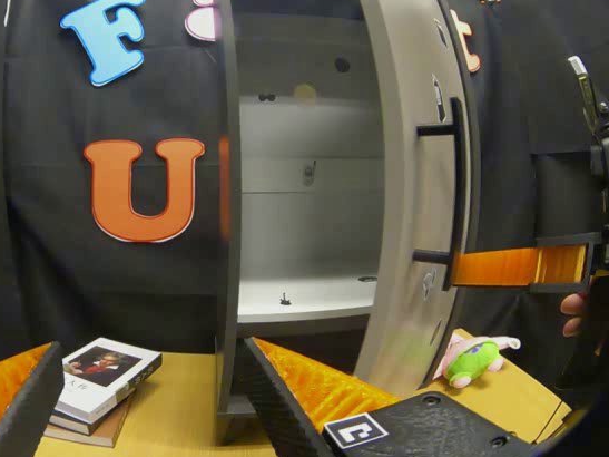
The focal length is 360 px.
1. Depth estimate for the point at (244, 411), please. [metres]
0.480
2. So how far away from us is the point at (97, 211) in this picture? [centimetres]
76.1
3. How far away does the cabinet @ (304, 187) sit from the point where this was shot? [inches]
27.5
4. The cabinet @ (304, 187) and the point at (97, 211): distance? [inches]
20.0
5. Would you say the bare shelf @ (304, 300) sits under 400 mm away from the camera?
no
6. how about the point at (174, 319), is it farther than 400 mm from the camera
yes
